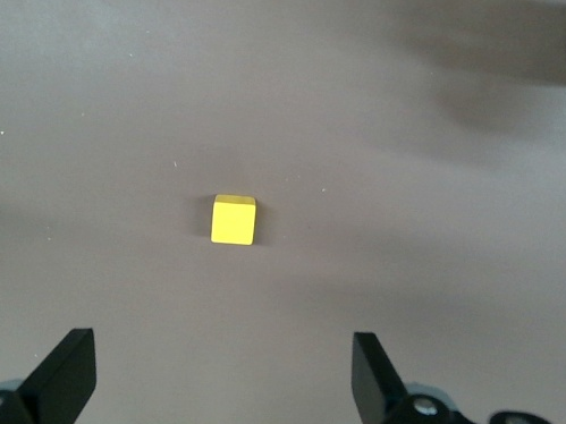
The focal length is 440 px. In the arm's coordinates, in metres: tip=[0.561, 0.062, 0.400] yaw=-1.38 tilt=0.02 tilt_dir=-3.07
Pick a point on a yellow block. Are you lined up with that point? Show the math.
Yellow block: pixel (235, 212)
Where the gripper would land: (246, 186)
Gap right in the image ≈ -0.013 m
Gap up in the image ≈ -0.025 m
Image right, in the arm's axes = (cos(yaw), sin(yaw)) = (cos(-1.38), sin(-1.38)) = (0.190, -0.982)
Image up, in the arm's axes = (-sin(yaw), cos(yaw)) = (0.982, 0.190)
Move = gap right × image right + gap up × image up = -0.013 × (0.190, -0.982) + (-0.025) × (0.982, 0.190) = (-0.027, 0.008) m
Target = tip + move = (0.561, 0.062) + (-0.027, 0.008) = (0.534, 0.070) m
Length of the move = √((-0.027)² + 0.008²) = 0.028 m
Lined up (within 0.02 m)? 0.028 ≥ 0.02, so no
